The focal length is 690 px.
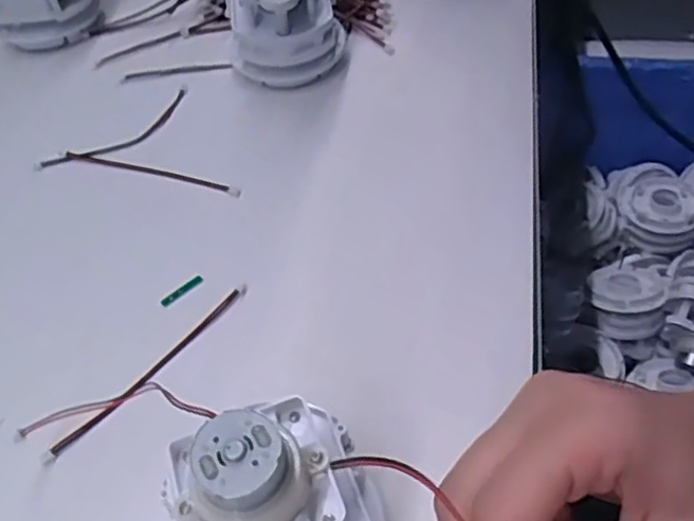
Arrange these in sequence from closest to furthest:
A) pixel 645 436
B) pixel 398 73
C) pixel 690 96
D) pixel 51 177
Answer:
1. pixel 645 436
2. pixel 51 177
3. pixel 398 73
4. pixel 690 96

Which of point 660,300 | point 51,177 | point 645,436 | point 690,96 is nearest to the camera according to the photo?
point 645,436

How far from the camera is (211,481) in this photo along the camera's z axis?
17.3 centimetres

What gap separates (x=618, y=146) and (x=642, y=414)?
0.62 m

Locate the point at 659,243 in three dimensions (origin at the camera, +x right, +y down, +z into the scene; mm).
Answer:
(297, -17, 658)

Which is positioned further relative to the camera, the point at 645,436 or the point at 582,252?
the point at 582,252

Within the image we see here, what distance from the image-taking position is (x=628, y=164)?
0.74m

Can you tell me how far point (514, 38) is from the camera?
41.9 centimetres

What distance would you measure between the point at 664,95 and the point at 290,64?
0.46 metres

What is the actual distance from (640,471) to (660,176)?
596mm

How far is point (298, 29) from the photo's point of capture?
0.38 meters

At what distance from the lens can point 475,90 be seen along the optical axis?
0.40 meters

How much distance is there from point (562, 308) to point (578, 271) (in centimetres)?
16.1

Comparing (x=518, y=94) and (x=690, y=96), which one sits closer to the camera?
(x=518, y=94)

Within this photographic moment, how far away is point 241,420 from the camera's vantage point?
0.18 m

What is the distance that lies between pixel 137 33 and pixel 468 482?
14.75 inches

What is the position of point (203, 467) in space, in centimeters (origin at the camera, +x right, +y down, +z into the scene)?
(-3.6, 5.2, 17.5)

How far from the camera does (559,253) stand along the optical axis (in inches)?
27.24

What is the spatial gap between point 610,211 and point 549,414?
0.56 metres

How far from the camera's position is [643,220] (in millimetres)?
645

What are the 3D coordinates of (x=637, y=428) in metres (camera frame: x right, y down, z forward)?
(0.072, 0.042, 0.171)

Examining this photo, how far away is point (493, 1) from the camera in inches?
17.39

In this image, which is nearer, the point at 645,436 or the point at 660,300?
the point at 645,436
